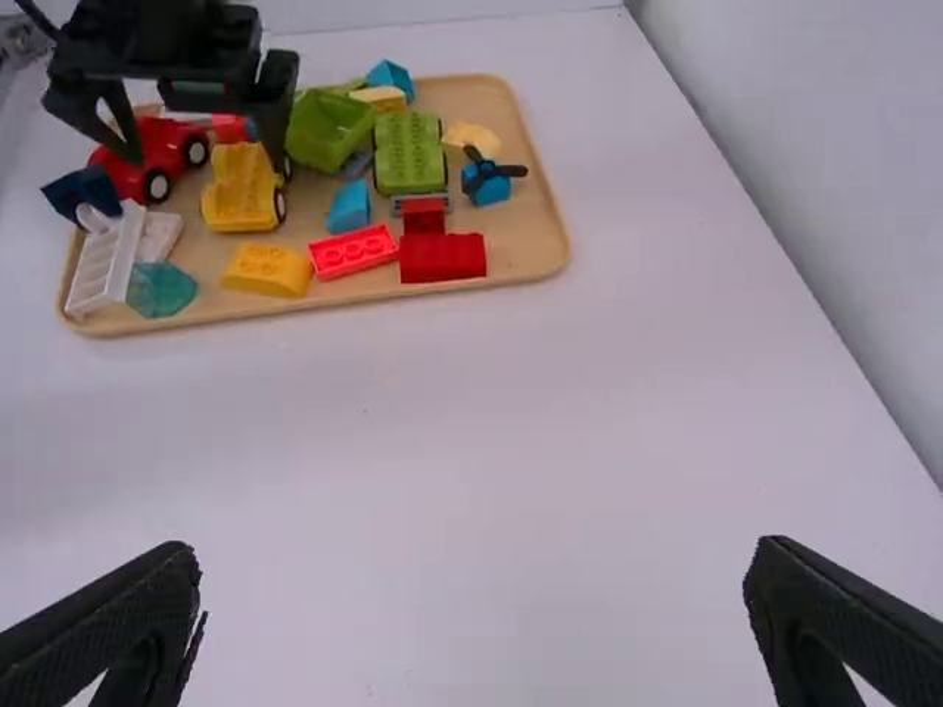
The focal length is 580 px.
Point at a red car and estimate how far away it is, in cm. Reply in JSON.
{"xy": [174, 146], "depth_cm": 48.1}
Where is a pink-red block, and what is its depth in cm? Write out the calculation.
Pixel: (355, 251)
Endpoints: (312, 263), (393, 240)
Span in pixels = √((393 − 312)² + (263 − 240)²) = 84 px
True span ≈ 6.4 cm
Distance = focal length × true span / span in pixels = 580 × 6.4 / 84 = 44.2 cm
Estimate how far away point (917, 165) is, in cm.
37.5
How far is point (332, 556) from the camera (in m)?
0.331
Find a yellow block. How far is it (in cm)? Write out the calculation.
Pixel: (273, 271)
Endpoints: (230, 263), (310, 277)
Span in pixels = √((310 − 230)² + (277 − 263)²) = 81 px
True span ≈ 5.7 cm
Distance = focal length × true span / span in pixels = 580 × 5.7 / 81 = 40.8 cm
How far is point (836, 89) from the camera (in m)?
0.430
